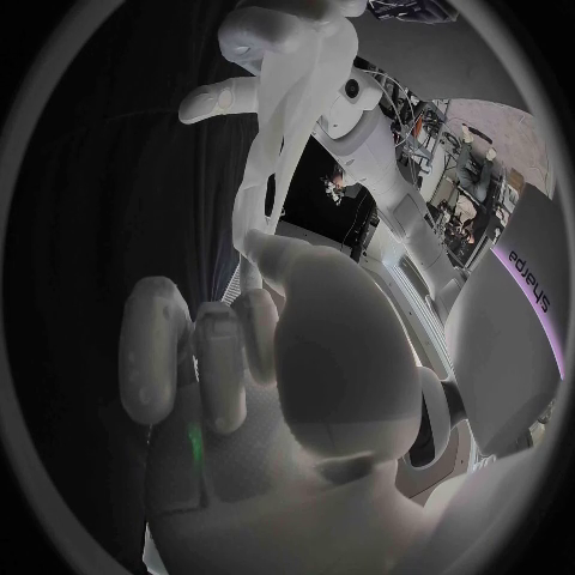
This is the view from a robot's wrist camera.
| point <406, 175> vs point <180, 192> closest | Point <180, 192> |
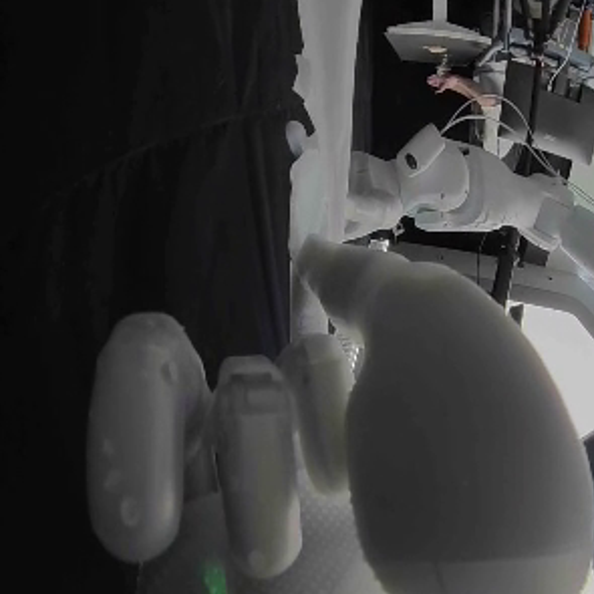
| point <154, 280> vs point <512, 75> closest | Point <154, 280> |
